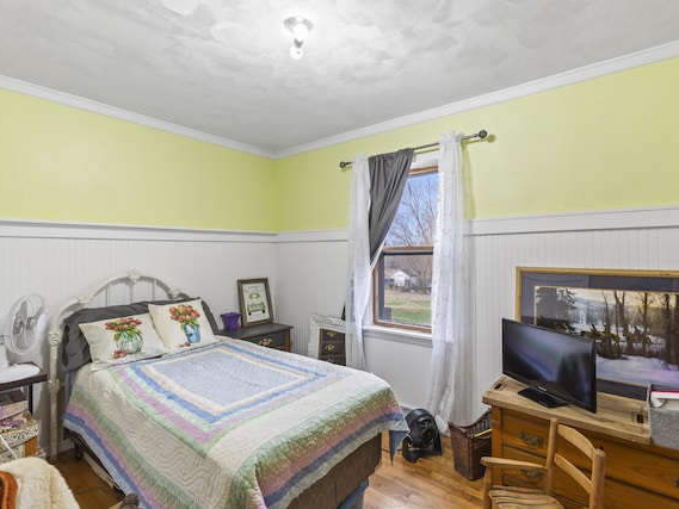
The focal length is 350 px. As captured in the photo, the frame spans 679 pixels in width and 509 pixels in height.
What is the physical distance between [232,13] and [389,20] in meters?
0.80

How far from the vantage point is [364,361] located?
3.26 meters

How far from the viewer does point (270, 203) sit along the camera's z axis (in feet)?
13.8

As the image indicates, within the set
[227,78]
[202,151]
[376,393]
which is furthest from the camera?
[202,151]

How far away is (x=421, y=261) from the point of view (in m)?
3.08

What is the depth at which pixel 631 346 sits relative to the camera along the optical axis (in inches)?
79.5

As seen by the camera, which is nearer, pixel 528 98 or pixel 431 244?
pixel 528 98

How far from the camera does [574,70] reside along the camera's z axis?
224cm

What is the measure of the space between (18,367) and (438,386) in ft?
9.16

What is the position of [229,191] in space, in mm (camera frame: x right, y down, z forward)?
(-1162, -673, 3824)

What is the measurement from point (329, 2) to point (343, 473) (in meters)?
2.39

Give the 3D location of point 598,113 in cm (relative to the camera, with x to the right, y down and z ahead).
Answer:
(166, -90, 219)

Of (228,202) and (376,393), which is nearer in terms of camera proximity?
(376,393)

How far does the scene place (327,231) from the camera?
12.0 ft

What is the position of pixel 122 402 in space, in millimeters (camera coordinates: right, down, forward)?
(-1213, 829, 2041)

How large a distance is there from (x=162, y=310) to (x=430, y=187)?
8.08 ft

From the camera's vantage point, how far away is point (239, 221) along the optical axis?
12.8 feet

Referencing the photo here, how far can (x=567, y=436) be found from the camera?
155 centimetres

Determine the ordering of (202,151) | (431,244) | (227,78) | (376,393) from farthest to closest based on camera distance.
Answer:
(202,151), (431,244), (227,78), (376,393)

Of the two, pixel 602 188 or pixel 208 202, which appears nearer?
pixel 602 188

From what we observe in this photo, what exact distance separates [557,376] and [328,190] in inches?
102

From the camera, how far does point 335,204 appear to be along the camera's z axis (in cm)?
362

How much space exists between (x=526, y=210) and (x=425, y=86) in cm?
115
